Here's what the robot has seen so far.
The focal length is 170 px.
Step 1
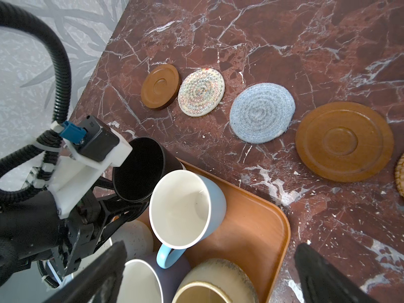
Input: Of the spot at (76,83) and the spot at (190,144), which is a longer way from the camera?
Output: Out of the spot at (76,83) and the spot at (190,144), the one further from the camera is the spot at (76,83).
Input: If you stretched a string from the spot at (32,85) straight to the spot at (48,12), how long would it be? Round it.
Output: The direct distance between the spot at (32,85) and the spot at (48,12) works out to 20 cm.
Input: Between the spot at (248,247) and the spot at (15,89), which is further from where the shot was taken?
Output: Comparing the spot at (248,247) and the spot at (15,89), the more distant object is the spot at (15,89).
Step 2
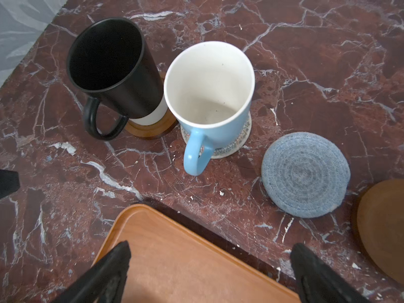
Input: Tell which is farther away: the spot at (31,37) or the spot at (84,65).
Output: Checking the spot at (31,37) against the spot at (84,65), the farther from the camera turns out to be the spot at (31,37).
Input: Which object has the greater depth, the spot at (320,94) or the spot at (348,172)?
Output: Between the spot at (320,94) and the spot at (348,172), the object deeper in the scene is the spot at (320,94).
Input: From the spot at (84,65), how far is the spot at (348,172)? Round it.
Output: A straight line from the spot at (84,65) to the spot at (348,172) would be 34 cm long.
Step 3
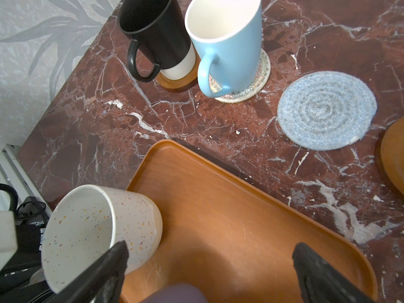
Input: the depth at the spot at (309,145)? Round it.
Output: Measured from the camera, the spot at (309,145) is 21 cm away.
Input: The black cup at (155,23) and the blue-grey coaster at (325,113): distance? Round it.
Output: In the real scene, the black cup at (155,23) and the blue-grey coaster at (325,113) are separated by 24 cm, point to point.
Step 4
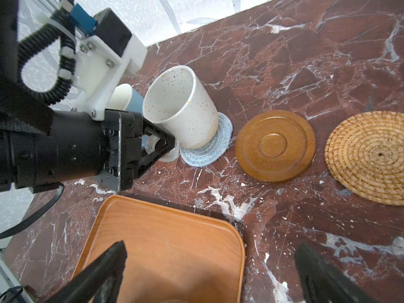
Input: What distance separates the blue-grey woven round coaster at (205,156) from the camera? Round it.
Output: Looking through the camera, the blue-grey woven round coaster at (205,156) is about 30 cm away.
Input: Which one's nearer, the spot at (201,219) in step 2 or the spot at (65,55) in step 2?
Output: Weighing the spot at (201,219) in step 2 against the spot at (65,55) in step 2 for camera distance, the nearer is the spot at (201,219) in step 2.
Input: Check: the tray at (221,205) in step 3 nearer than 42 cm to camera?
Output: yes
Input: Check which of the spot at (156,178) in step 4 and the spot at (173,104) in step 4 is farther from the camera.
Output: Between the spot at (156,178) in step 4 and the spot at (173,104) in step 4, the greater distance from the camera belongs to the spot at (156,178) in step 4.
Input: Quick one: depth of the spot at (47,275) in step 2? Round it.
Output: The z-distance from the camera to the spot at (47,275) in step 2 is 25 cm.
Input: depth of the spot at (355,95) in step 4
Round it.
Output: The distance from the camera to the spot at (355,95) in step 4 is 23 cm.
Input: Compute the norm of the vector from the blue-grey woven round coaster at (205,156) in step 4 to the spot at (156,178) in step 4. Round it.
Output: The distance separating the blue-grey woven round coaster at (205,156) in step 4 and the spot at (156,178) in step 4 is roughly 11 cm.
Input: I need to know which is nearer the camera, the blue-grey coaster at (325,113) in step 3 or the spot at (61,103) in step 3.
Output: Of the two, the blue-grey coaster at (325,113) in step 3 and the spot at (61,103) in step 3, the one nearest the camera is the blue-grey coaster at (325,113) in step 3.
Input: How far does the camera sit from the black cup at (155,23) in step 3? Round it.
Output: The distance between the lens and the black cup at (155,23) in step 3 is 22 cm.
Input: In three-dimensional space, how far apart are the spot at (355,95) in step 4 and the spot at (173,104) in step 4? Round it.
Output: Measured point to point, the spot at (355,95) in step 4 and the spot at (173,104) in step 4 are 27 cm apart.
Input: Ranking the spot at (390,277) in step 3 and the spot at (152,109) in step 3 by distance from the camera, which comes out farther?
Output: Of the pair the spot at (390,277) in step 3 and the spot at (152,109) in step 3, the one farther out is the spot at (152,109) in step 3.
